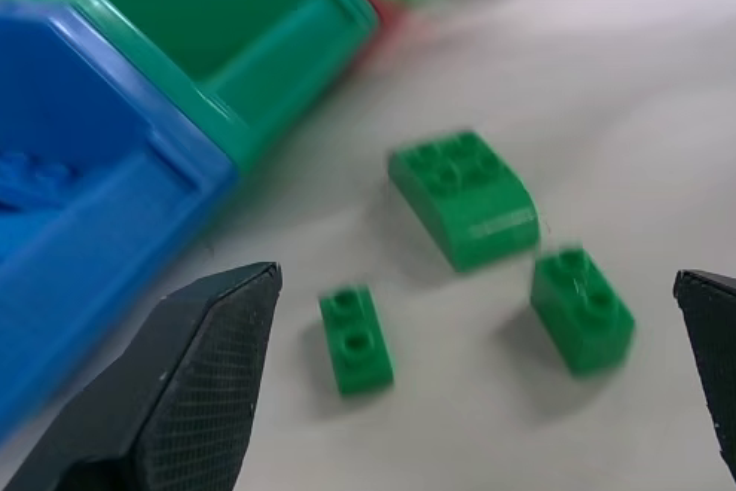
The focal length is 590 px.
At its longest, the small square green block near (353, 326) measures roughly 3.1 centimeters.
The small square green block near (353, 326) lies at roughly 16.6 centimeters from the camera.
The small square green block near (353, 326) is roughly 1.5 centimeters across.
